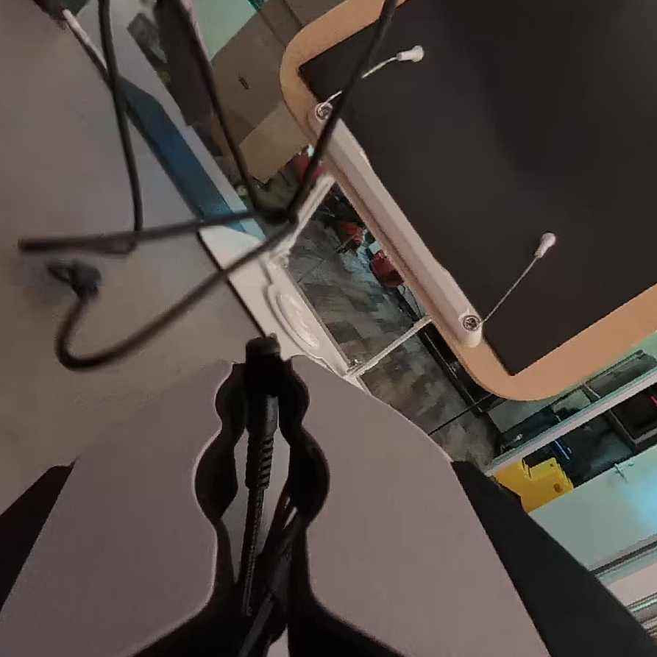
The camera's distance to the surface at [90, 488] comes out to 85 mm.
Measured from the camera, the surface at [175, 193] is 528 mm away.
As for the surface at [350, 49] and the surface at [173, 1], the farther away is the surface at [350, 49].
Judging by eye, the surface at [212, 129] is 3286 mm from the camera.
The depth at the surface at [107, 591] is 68 mm.
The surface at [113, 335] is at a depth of 305 mm.
